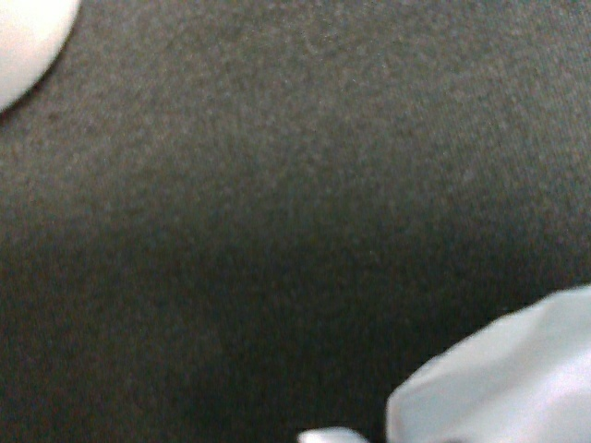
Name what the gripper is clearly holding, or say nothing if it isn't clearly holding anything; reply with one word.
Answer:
Nothing
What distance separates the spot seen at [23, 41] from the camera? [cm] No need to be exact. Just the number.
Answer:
7
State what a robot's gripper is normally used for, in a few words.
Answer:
Grasping and moving objects
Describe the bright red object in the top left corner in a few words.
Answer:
It's white, not red, with a curved edge
